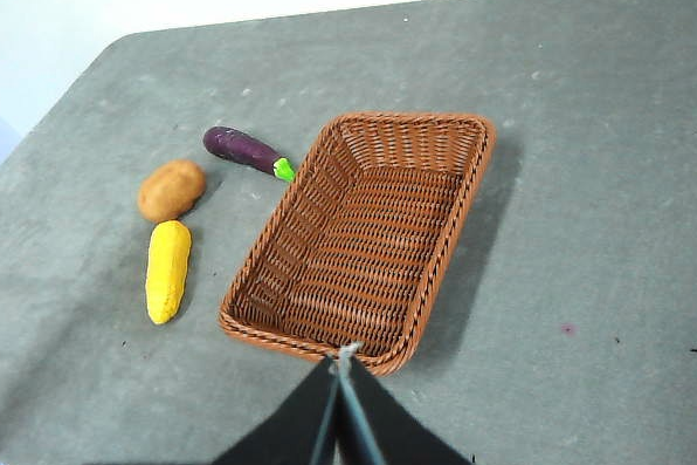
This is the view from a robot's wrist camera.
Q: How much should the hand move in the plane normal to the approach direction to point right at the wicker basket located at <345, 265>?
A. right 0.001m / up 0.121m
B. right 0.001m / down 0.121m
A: B
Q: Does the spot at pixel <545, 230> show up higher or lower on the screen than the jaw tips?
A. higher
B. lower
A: A
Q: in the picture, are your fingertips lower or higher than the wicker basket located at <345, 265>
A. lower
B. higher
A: A
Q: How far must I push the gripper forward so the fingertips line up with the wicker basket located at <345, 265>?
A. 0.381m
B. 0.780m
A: A
